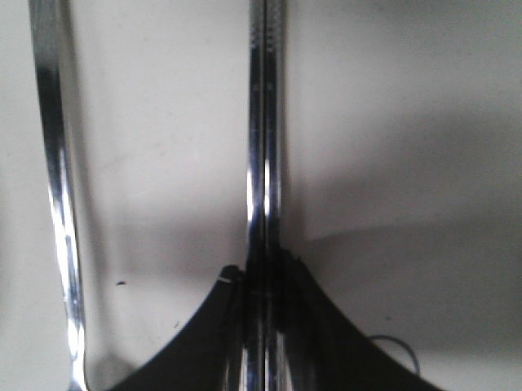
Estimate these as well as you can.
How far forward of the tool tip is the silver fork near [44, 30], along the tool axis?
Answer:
28 millimetres
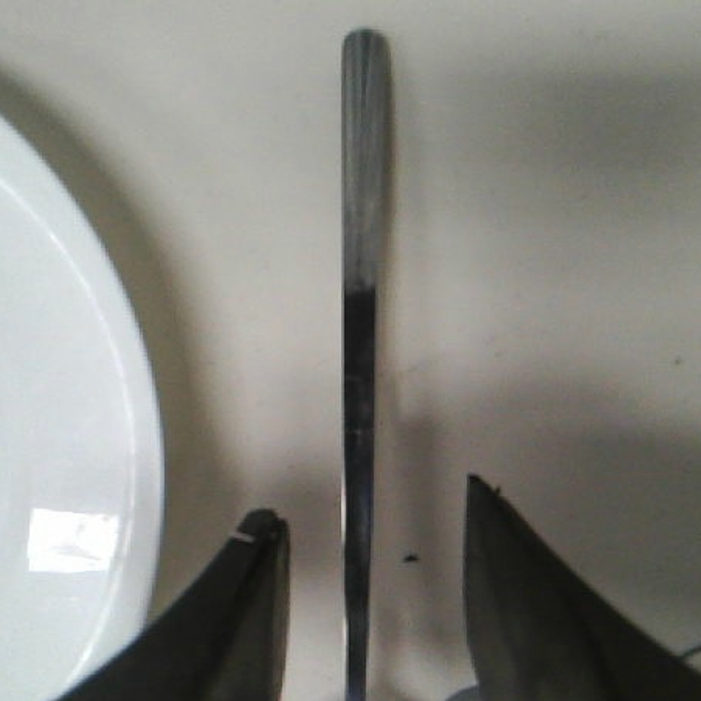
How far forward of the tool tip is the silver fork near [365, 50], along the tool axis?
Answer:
72 millimetres
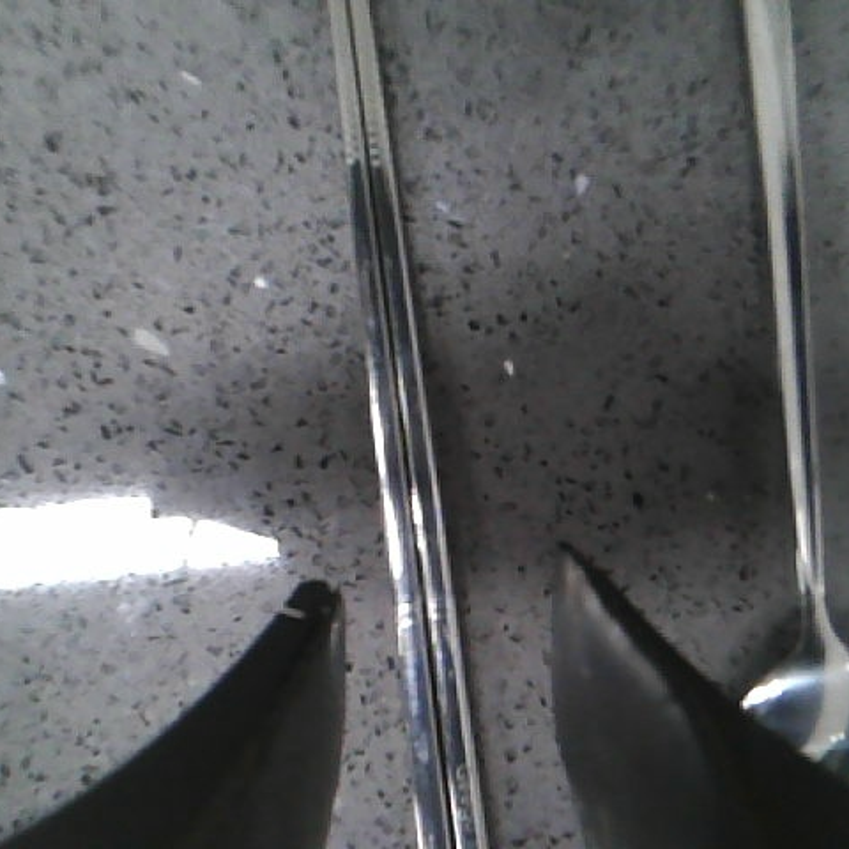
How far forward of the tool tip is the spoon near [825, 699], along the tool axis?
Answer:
49 millimetres
